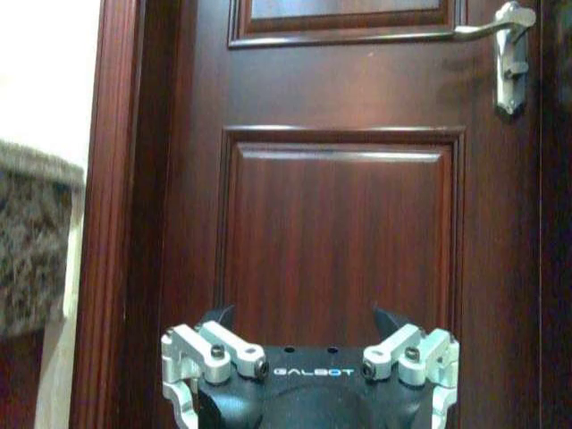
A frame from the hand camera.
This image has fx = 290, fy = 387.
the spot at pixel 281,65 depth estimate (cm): 57.6
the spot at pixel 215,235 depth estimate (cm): 58.0
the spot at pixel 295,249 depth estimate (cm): 55.4
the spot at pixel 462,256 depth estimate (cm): 50.1
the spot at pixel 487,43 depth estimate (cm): 51.2
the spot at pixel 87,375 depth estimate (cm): 48.8
